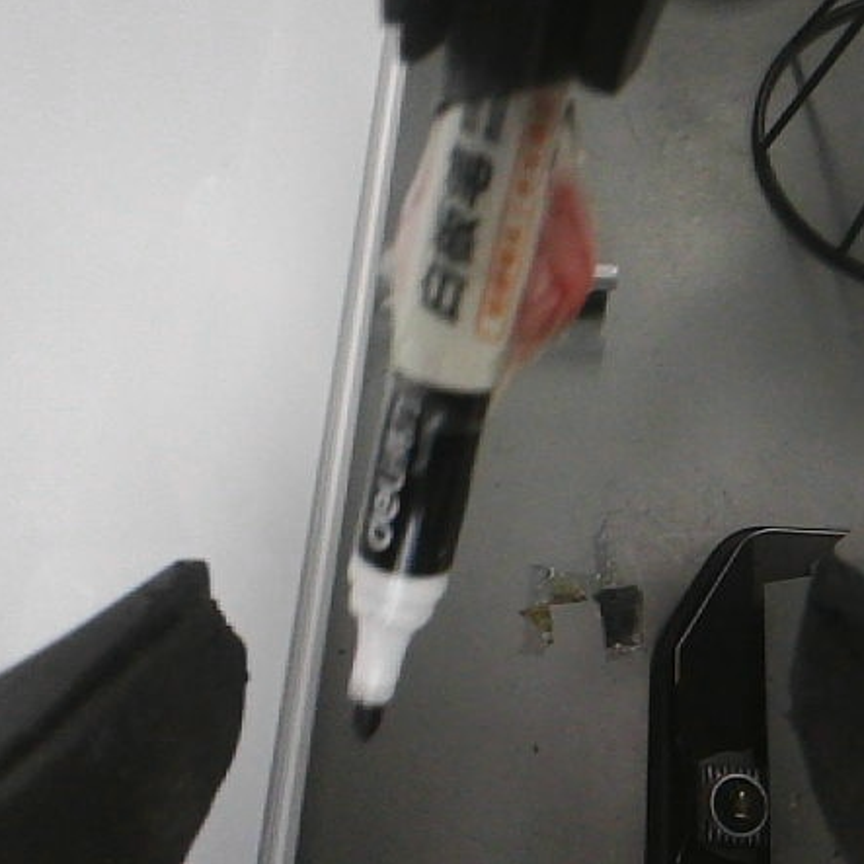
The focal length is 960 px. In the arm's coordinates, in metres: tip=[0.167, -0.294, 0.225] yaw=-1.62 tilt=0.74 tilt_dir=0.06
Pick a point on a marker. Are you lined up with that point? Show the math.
Marker: at (476, 201)
Where the gripper would land if lowered vertically: (580, 795)
Offset right in the image ≈ -0.007 m
Offset up in the image ≈ 0.065 m
Image right, in the arm's axes = (cos(yaw), sin(yaw)) = (cos(-1.62), sin(-1.62)) = (-0.049, -0.999)
Image up, in the arm's axes = (-sin(yaw), cos(yaw)) = (0.999, -0.049)
Move = offset right * image right + offset up * image up = -0.007 * (-0.049, -0.999) + 0.065 * (0.999, -0.049) = (0.065, 0.004) m
Goal = tip + move = (0.167, -0.294) + (0.065, 0.004) = (0.232, -0.290) m
Length of the move = sqrt(0.065^2 + 0.004^2) = 0.065 m
Lined up (within 0.02 m)? 0.065 >= 0.02, so no
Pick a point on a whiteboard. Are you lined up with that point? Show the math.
Whiteboard: at (129, 168)
Where the gripper would land if lowered vertically: (580, 795)
Offset right in the image ≈ -0.141 m
Offset up in the image ≈ 0.180 m
Image right, in the arm's axes = (cos(yaw), sin(yaw)) = (cos(-1.62), sin(-1.62)) = (-0.049, -0.999)
Image up, in the arm's axes = (-sin(yaw), cos(yaw)) = (0.999, -0.049)
Move = offset right * image right + offset up * image up = -0.141 * (-0.049, -0.999) + 0.180 * (0.999, -0.049) = (0.187, 0.132) m
Goal = tip + move = (0.167, -0.294) + (0.187, 0.132) = (0.354, -0.162) m
Length of the move = sqrt(0.187^2 + 0.132^2) = 0.229 m
Lined up (within 0.02 m)? 0.229 >= 0.02, so no
